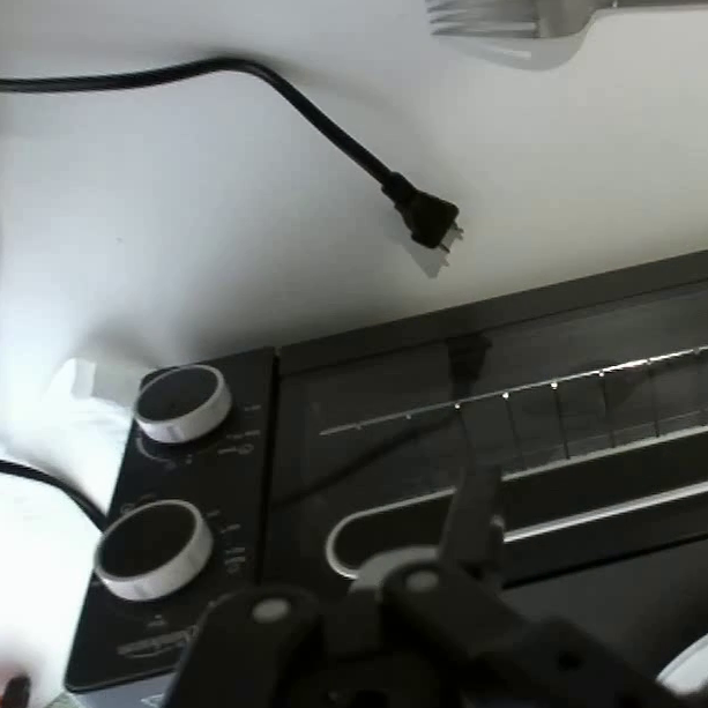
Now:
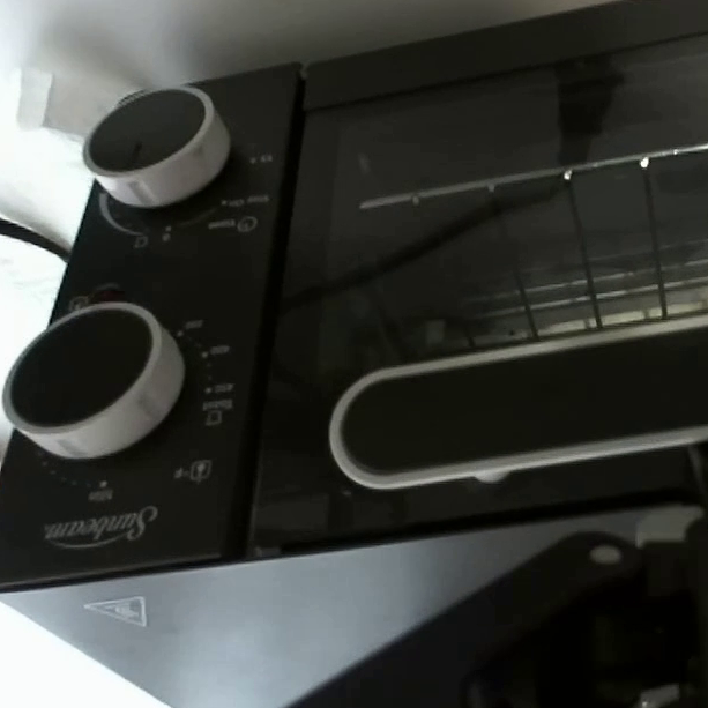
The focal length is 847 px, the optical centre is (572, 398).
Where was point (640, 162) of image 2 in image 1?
[503, 395]
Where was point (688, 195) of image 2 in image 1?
[535, 413]
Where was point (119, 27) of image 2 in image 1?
[145, 329]
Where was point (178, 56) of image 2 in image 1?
[181, 347]
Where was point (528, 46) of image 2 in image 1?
[428, 329]
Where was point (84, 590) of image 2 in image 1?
[148, 684]
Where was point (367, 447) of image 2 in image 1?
[348, 555]
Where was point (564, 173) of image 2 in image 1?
[455, 404]
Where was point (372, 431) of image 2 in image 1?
[352, 546]
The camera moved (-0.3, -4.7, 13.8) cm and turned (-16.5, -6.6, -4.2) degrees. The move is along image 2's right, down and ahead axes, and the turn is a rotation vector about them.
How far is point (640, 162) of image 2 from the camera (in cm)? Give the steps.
In image 1: (503, 395)
Lens distortion: small
Corrected for the turn = (503, 395) rotated by (16.5, 6.6, 4.2) degrees = (610, 142)
Shift in x = 610 - 640 = -30 px
Pixels from centre = 610 - 572 = 38 px
Depth = (focal length × move right - pixels from centre × move ahead) / shift = (847 × (-0.3) - 38 × 13.8) / (-30) = (-254.1 - 524.4) / (-30) = -778.5 / (-30) = 25.9 cm
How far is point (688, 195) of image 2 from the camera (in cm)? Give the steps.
In image 1: (535, 413)
Lens distortion: small
Corrected for the turn = (535, 413) rotated by (16.5, 6.6, 4.2) degrees = (642, 164)
Shift in x = 642 - 688 = -46 px
Pixels from centre = 642 - 572 = 70 px
Depth = (focal length × move right - pixels from centre × move ahead) / shift = (847 × (-0.3) - 70 × 13.8) / (-46) = (-254.1 - 966) / (-46) = -1220.1 / (-46) = 26.5 cm
